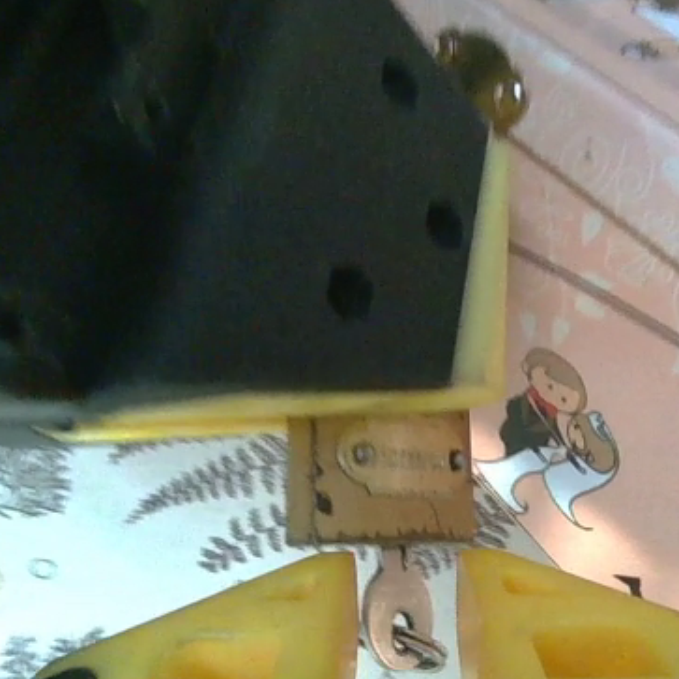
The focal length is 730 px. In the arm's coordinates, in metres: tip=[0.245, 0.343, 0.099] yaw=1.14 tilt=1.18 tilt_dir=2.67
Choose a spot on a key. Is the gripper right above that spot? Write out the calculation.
Key: pixel (404, 625)
Going straight down, the gripper lands at: (398, 635)
Gap right in the picture ≈ 0.001 m
Gap up in the picture ≈ 0.002 m
Picture right, in the arm's axes = (cos(yaw), sin(yaw)) = (cos(1.14), sin(1.14)) = (0.418, 0.909)
Picture up, in the arm's axes = (-sin(yaw), cos(yaw)) = (-0.909, 0.418)
Move = gap right × picture right + gap up × picture up = 0.001 × (0.418, 0.909) + 0.002 × (-0.909, 0.418) = (-0.001, 0.002) m
New position = tip + move = (0.245, 0.343) + (-0.001, 0.002) = (0.244, 0.345) m
Length of the move = √((-0.001)² + 0.002²) = 0.002 m
Lined up (within 0.02 m)? 0.002 < 0.02, so yes
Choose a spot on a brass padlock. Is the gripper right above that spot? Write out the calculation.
Brass padlock: pixel (380, 481)
Going straight down, the gripper lands at: (398, 635)
Gap right in the picture ≈ -0.004 m
Gap up in the picture ≈ 0.013 m
Picture right, in the arm's axes = (cos(yaw), sin(yaw)) = (cos(1.14), sin(1.14)) = (0.418, 0.909)
Picture up, in the arm's axes = (-sin(yaw), cos(yaw)) = (-0.909, 0.418)
Move = gap right × picture right + gap up × picture up = -0.004 × (0.418, 0.909) + 0.013 × (-0.909, 0.418) = (-0.013, 0.002) m
New position = tip + move = (0.245, 0.343) + (-0.013, 0.002) = (0.232, 0.345) m
Length of the move = √((-0.013)² + 0.002²) = 0.013 m
Lined up (within 0.02 m)? 0.013 < 0.02, so yes
